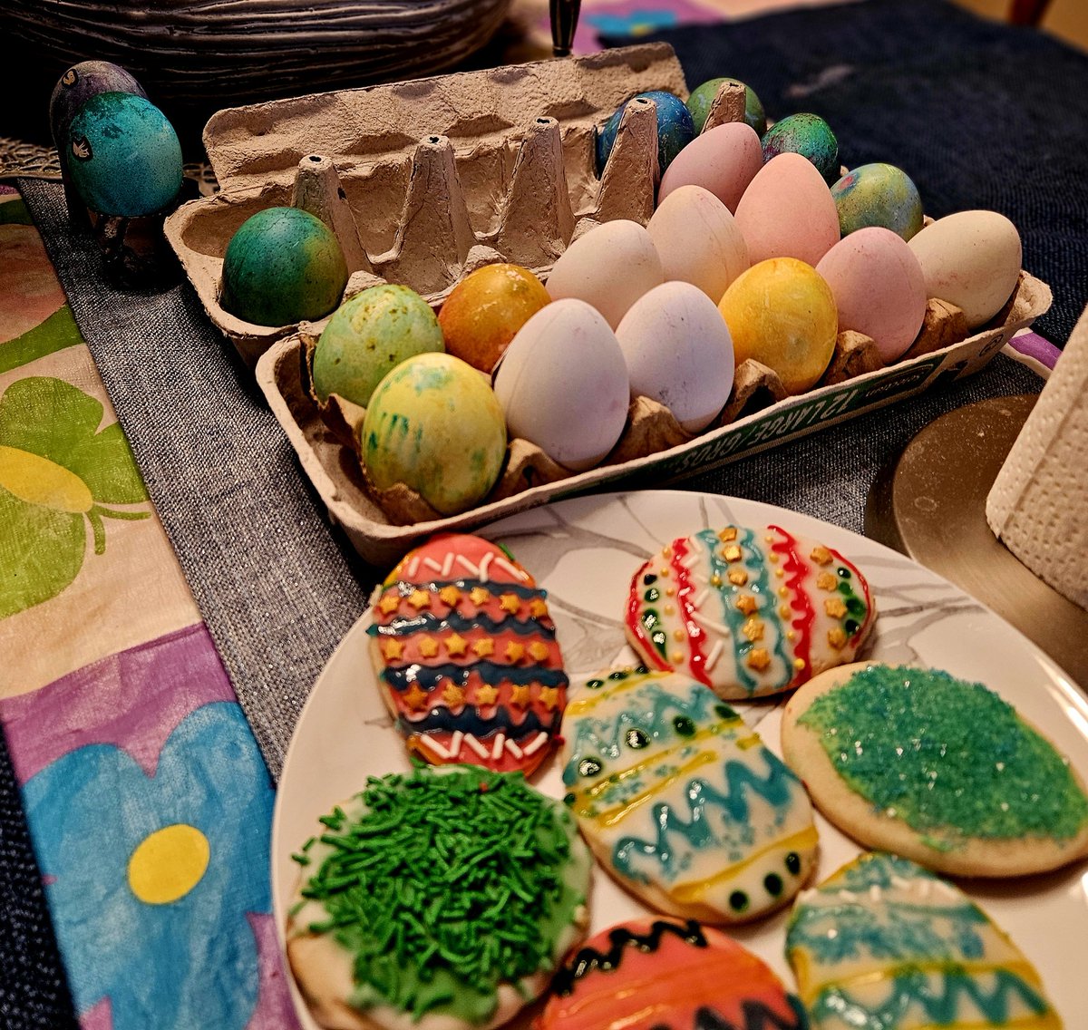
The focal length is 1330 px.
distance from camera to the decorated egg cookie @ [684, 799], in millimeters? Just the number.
366
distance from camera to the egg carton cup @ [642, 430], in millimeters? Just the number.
446
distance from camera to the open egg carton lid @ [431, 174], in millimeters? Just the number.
516
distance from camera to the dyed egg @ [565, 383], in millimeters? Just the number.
428
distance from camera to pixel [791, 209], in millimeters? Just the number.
503
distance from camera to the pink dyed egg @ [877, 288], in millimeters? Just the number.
479
